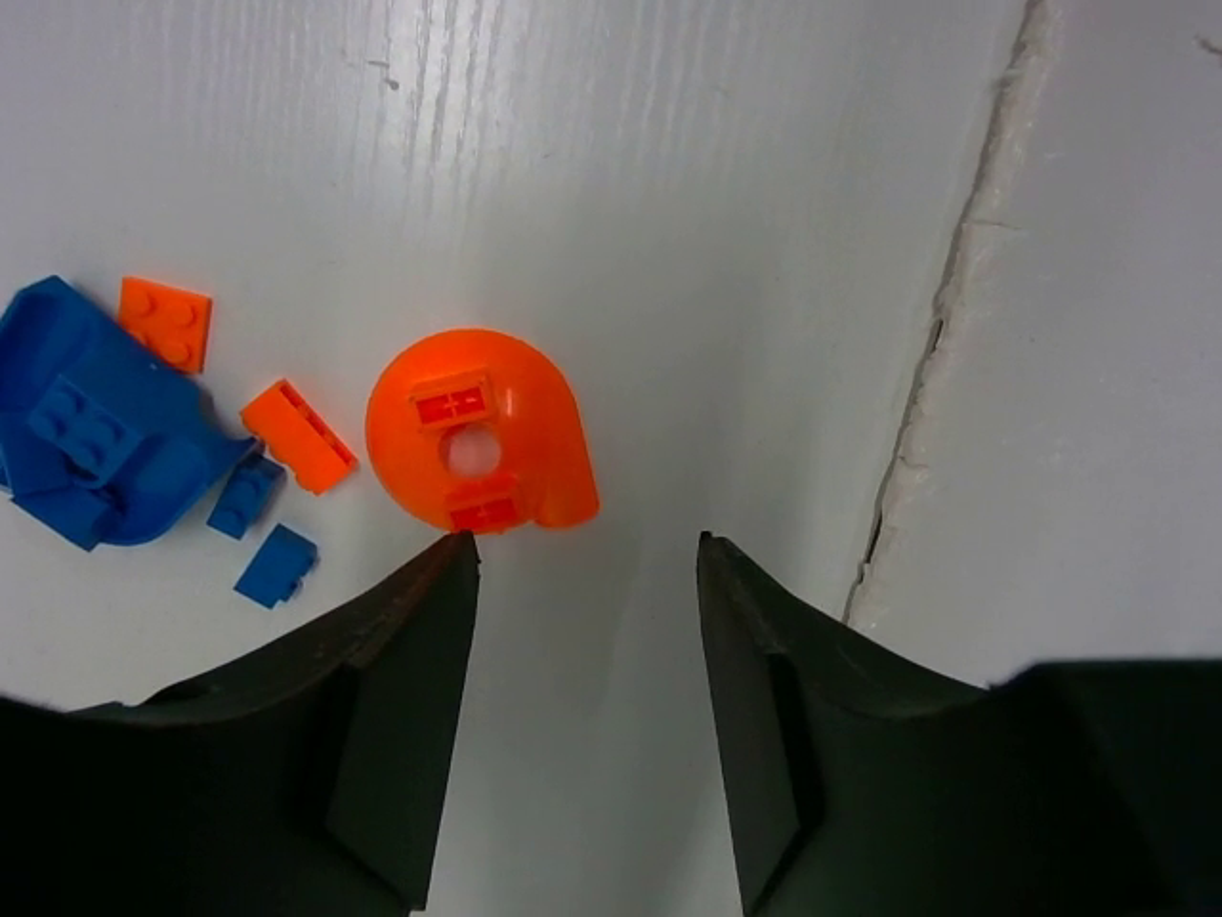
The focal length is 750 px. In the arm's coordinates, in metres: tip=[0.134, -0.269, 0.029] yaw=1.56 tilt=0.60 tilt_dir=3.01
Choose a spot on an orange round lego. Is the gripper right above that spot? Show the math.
Orange round lego: at (472, 421)
Spot straight below the gripper: (579, 513)
Error right in the image ≈ -0.021 m
Error up in the image ≈ 0.026 m
Image right, in the arm's axes = (cos(yaw), sin(yaw)) = (cos(1.56), sin(1.56)) = (0.011, 1.000)
Image up, in the arm's axes = (-sin(yaw), cos(yaw)) = (-1.000, 0.011)
Move = error right * image right + error up * image up = -0.021 * (0.011, 1.000) + 0.026 * (-1.000, 0.011) = (-0.026, -0.021) m
Target = tip + move = (0.134, -0.269) + (-0.026, -0.021) = (0.108, -0.290) m
Distance to move = sqrt((-0.026)^2 + (-0.021)^2) = 0.033 m
Lined up (within 0.02 m)? 0.033 >= 0.02, so no
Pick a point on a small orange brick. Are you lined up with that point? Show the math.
Small orange brick: at (163, 316)
Spot straight below the gripper: (579, 513)
Error right in the image ≈ -0.083 m
Error up in the image ≈ 0.046 m
Image right, in the arm's axes = (cos(yaw), sin(yaw)) = (cos(1.56), sin(1.56)) = (0.011, 1.000)
Image up, in the arm's axes = (-sin(yaw), cos(yaw)) = (-1.000, 0.011)
Move = error right * image right + error up * image up = -0.083 * (0.011, 1.000) + 0.046 * (-1.000, 0.011) = (-0.047, -0.082) m
Target = tip + move = (0.134, -0.269) + (-0.047, -0.082) = (0.087, -0.351) m
Distance to move = sqrt((-0.047)^2 + (-0.082)^2) = 0.095 m
Lined up (within 0.02 m)? 0.095 >= 0.02, so no
